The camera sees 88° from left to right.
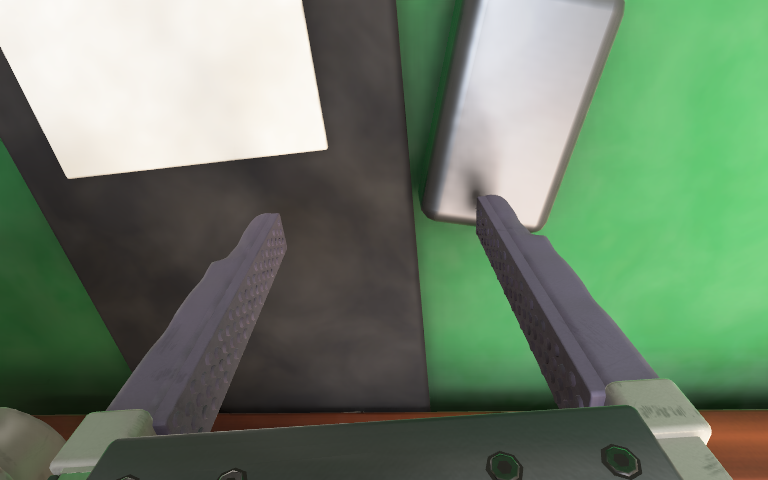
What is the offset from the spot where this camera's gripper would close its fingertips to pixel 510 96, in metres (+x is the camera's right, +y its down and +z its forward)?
(0.051, -0.048, -0.013)

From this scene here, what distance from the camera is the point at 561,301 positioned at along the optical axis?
98 mm

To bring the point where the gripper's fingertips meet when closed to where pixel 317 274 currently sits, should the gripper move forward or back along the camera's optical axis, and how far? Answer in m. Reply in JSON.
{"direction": "forward", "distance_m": 0.041}

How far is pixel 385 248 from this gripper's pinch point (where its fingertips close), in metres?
0.036

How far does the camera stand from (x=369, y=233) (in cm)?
19.8

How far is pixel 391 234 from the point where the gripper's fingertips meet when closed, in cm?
3.1

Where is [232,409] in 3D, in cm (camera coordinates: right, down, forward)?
(-9.7, 10.9, 25.7)

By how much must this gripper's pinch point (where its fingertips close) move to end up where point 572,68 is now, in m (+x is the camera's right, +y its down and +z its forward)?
(0.073, -0.057, -0.018)

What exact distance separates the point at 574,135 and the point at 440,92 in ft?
0.188

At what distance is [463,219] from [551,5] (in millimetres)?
86

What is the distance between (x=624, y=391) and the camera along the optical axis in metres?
0.072

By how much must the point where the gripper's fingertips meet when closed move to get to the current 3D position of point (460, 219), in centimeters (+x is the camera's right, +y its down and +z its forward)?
(3.6, -0.2, 1.2)

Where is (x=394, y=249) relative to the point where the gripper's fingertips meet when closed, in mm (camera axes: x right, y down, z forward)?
(7, 12, 34)

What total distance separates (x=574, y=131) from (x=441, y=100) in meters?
0.055

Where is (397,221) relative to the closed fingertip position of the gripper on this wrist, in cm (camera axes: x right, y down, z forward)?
(0.9, -0.2, 2.7)

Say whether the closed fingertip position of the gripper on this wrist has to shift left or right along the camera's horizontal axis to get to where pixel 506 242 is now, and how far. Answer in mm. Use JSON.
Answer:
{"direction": "right", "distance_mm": 41}

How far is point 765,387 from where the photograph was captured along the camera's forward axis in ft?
0.896

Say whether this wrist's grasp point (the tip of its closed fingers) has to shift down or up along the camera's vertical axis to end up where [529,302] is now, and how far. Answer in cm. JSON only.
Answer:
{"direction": "down", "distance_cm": 2.4}

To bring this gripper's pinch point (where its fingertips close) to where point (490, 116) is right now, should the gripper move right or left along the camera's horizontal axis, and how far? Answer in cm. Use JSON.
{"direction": "right", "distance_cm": 4.4}

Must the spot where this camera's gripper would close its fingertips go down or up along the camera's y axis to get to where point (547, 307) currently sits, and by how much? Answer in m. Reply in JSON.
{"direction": "down", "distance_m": 0.024}
